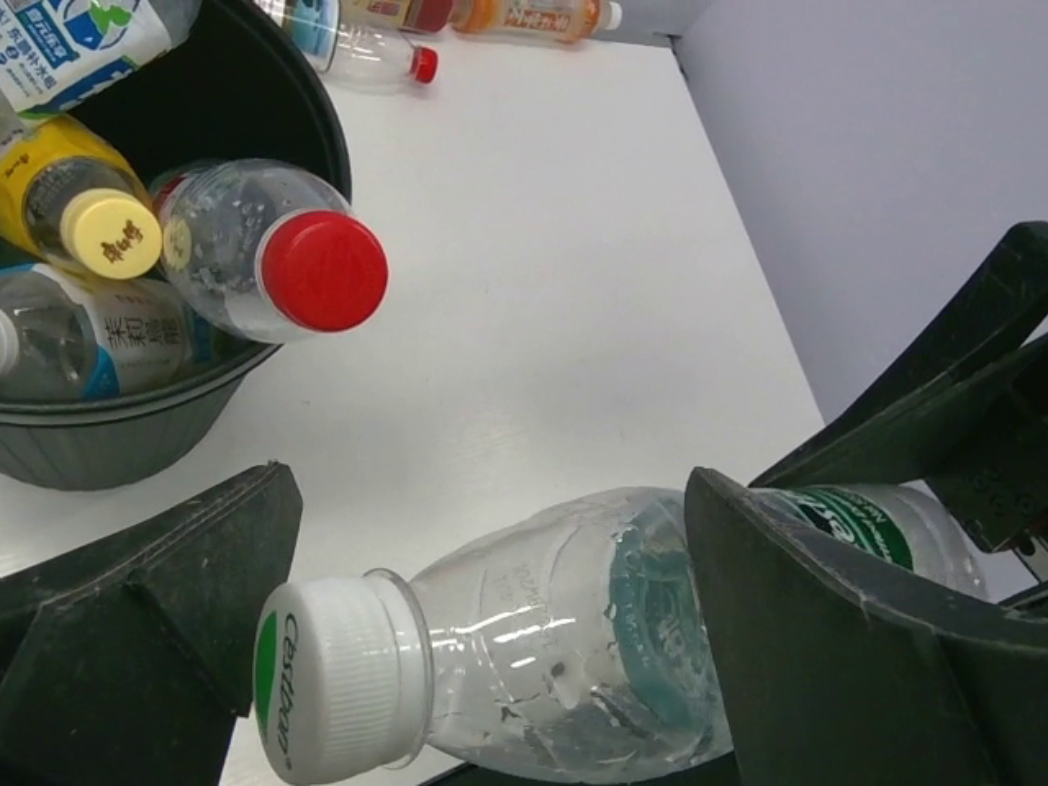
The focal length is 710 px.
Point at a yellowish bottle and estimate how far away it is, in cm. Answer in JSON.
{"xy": [54, 192], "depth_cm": 25.4}
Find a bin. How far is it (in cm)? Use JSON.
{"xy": [223, 99], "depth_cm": 37.6}
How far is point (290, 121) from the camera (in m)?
0.357
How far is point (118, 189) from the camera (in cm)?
26.5
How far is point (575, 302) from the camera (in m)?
0.736
